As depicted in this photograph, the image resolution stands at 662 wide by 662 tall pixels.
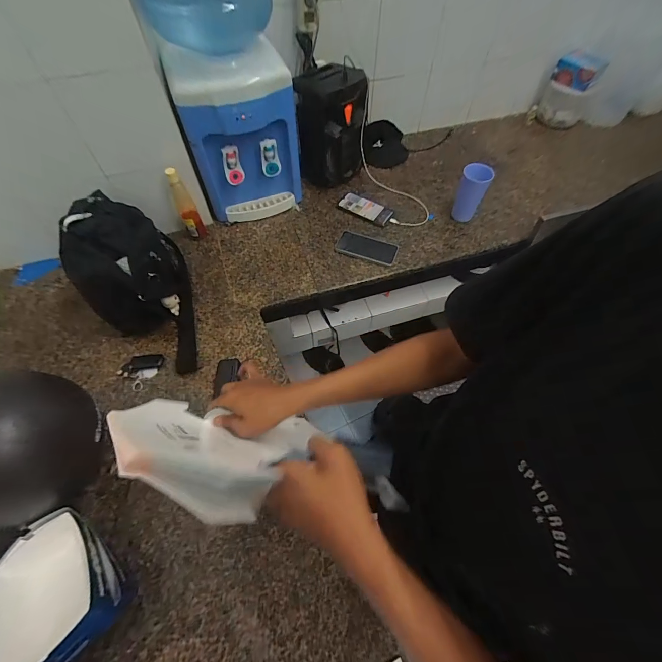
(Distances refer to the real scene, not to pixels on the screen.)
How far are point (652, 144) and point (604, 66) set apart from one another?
0.30 metres

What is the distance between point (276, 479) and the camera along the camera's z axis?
0.31 m

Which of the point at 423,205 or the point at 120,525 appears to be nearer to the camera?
the point at 120,525

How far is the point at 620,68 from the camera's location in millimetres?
1108

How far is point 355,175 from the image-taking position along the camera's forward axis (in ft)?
3.49

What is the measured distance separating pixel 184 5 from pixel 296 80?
0.31m

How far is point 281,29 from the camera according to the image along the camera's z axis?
0.85m

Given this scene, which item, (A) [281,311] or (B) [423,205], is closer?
(A) [281,311]

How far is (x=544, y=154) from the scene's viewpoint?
1146mm

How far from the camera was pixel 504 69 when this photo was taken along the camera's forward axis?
1116mm

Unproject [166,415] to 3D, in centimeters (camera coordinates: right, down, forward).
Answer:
(-22.8, 11.6, 46.2)

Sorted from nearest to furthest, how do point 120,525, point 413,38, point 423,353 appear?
point 423,353
point 120,525
point 413,38

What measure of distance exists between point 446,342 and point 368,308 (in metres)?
0.60

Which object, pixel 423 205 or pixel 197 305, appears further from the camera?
pixel 423 205

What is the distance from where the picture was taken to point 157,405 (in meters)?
0.48

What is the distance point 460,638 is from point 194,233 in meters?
0.97

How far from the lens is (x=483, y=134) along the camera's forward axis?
1.19m

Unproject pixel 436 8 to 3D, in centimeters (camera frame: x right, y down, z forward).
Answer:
(29.5, -90.3, 93.7)

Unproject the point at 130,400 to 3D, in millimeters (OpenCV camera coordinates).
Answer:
(-429, 150, 718)

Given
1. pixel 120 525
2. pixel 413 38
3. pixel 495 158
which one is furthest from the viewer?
pixel 495 158

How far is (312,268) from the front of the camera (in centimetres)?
90.5

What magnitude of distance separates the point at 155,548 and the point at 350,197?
975 mm

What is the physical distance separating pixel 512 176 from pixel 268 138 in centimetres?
79.3
